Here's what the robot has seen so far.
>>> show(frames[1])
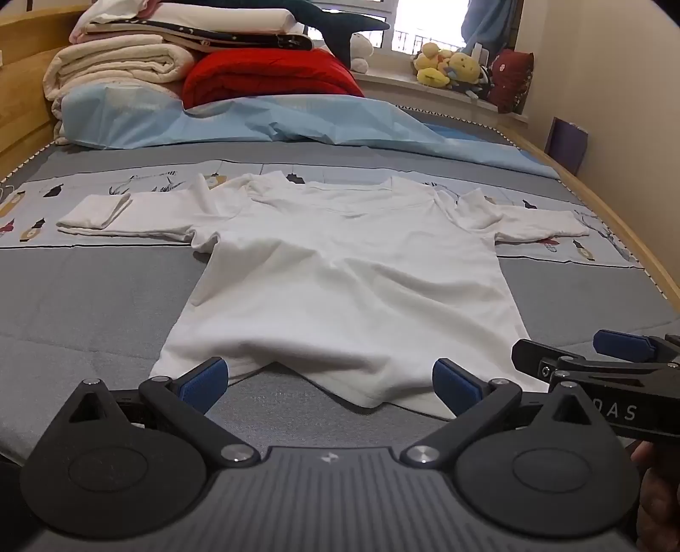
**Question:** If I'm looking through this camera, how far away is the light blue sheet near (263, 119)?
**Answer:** 79.3 cm

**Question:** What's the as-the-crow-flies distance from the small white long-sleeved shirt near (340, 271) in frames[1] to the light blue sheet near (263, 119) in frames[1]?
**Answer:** 62.0 cm

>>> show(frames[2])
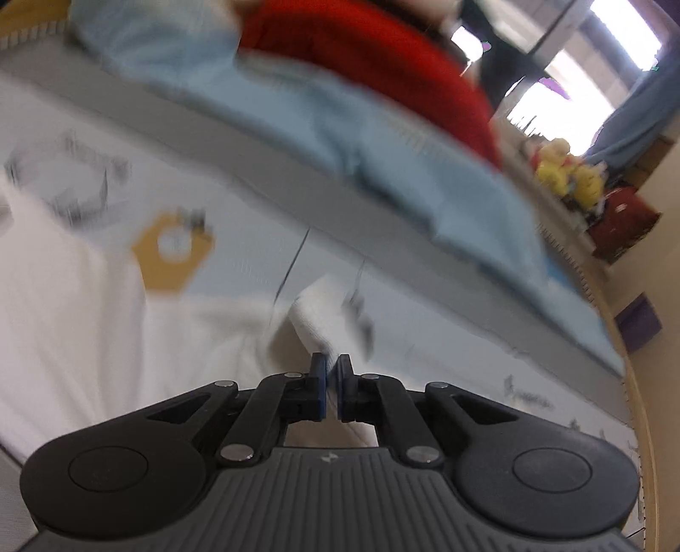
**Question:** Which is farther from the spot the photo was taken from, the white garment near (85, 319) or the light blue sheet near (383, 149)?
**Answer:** the light blue sheet

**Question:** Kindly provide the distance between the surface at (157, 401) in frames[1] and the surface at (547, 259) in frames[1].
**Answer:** 65.5 cm

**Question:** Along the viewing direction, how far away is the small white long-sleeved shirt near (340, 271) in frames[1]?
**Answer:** 41.4 cm

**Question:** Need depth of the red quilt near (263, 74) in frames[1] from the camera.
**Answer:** 75.4 cm

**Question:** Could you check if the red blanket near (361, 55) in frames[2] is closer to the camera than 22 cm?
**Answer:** no

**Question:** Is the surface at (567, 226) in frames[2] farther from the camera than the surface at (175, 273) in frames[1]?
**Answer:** yes

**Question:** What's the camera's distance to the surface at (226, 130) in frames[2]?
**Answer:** 40.8 cm

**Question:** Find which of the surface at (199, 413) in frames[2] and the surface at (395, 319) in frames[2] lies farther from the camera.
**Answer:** the surface at (395, 319) in frames[2]

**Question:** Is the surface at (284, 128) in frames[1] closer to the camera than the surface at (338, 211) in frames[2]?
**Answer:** no

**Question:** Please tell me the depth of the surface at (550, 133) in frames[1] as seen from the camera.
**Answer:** 115.9 cm

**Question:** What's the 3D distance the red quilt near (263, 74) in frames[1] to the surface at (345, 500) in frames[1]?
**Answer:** 97.4 cm

